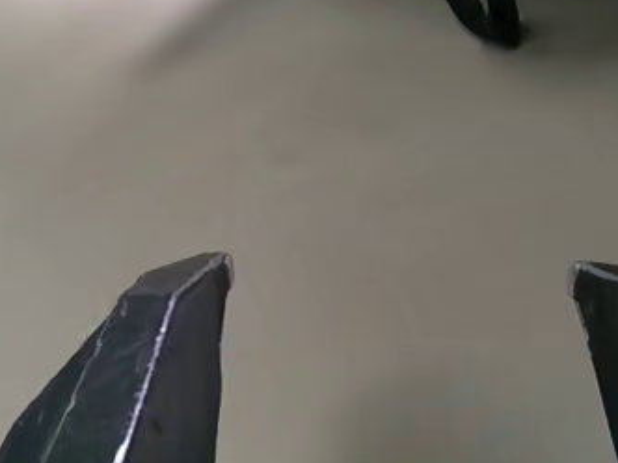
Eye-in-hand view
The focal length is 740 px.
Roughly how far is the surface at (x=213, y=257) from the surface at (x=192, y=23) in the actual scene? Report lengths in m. 0.110 m
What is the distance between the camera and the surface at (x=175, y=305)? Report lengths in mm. 76 mm
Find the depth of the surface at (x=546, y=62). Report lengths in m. 0.144 m
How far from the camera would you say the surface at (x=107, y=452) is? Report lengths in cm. 6.1 cm
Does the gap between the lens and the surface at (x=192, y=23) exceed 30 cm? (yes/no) no
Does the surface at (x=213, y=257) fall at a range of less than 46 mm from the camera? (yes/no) no
